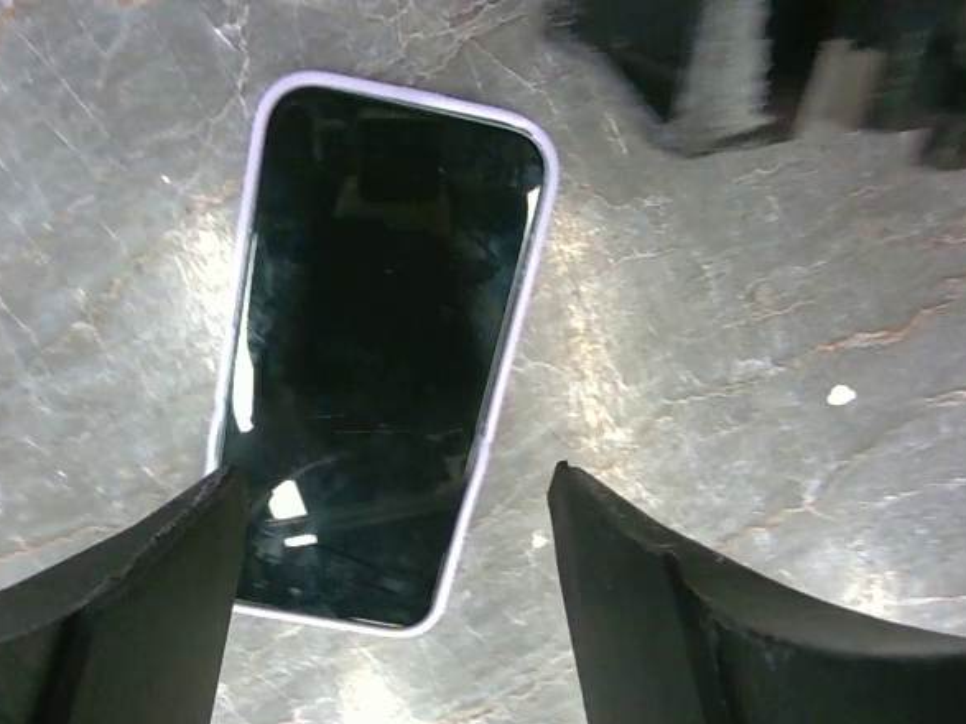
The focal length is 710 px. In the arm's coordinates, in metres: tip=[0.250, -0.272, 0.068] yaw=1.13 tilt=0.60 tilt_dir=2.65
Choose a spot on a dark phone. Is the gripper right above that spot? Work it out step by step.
Dark phone: at (399, 185)
Going straight down, the gripper lands at: (393, 410)
Offset right in the picture ≈ 0.001 m
Offset up in the picture ≈ 0.061 m
Picture right, in the arm's axes = (cos(yaw), sin(yaw)) = (cos(1.13), sin(1.13)) = (0.427, 0.904)
Picture up, in the arm's axes = (-sin(yaw), cos(yaw)) = (-0.904, 0.427)
Move = offset right × picture right + offset up × picture up = 0.001 × (0.427, 0.904) + 0.061 × (-0.904, 0.427) = (-0.055, 0.027) m
Goal = tip + move = (0.250, -0.272) + (-0.055, 0.027) = (0.195, -0.245) m
Distance to move = √((-0.055)² + 0.027²) = 0.061 m
Lined up (within 0.02 m)? 0.061 ≥ 0.02, so no
